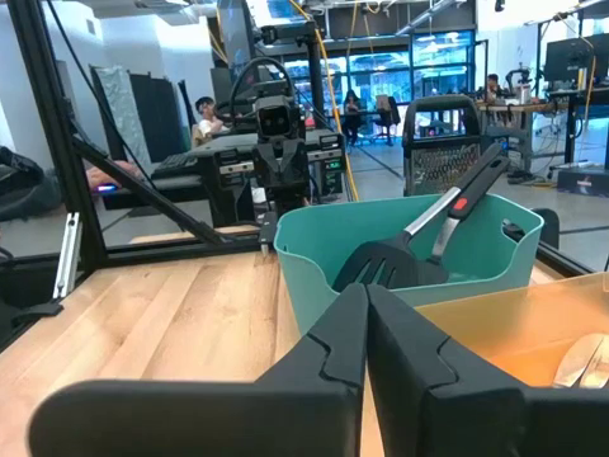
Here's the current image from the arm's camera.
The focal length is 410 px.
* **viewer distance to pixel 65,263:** 69.2 cm
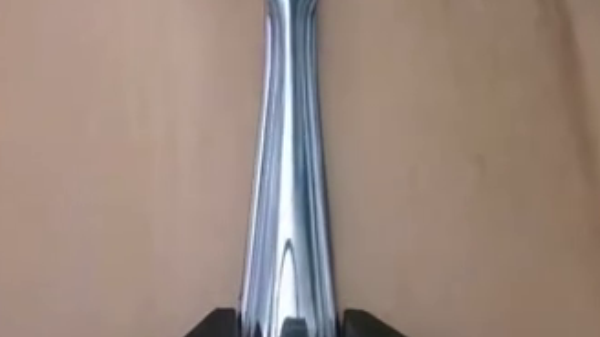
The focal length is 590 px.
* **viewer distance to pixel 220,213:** 10.8 cm
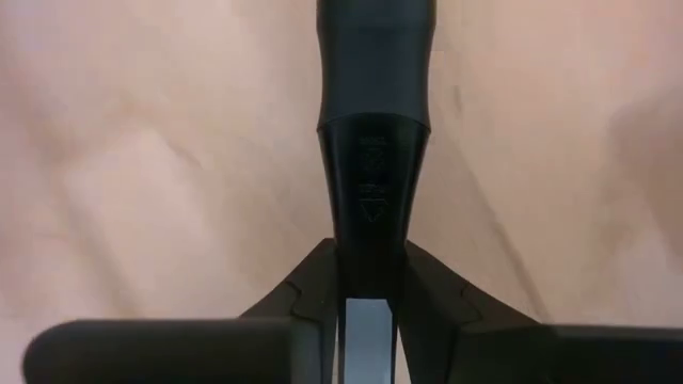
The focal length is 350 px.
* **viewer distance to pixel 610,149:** 11.9 cm
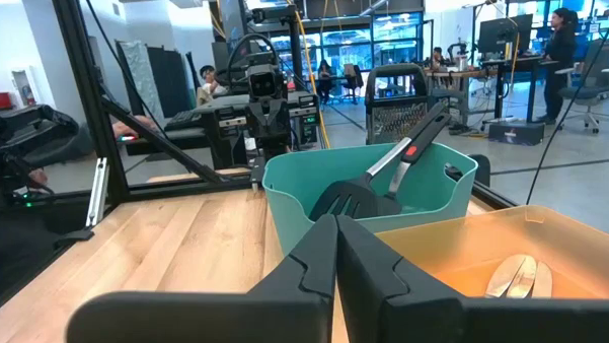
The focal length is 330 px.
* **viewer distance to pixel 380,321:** 6.1 cm
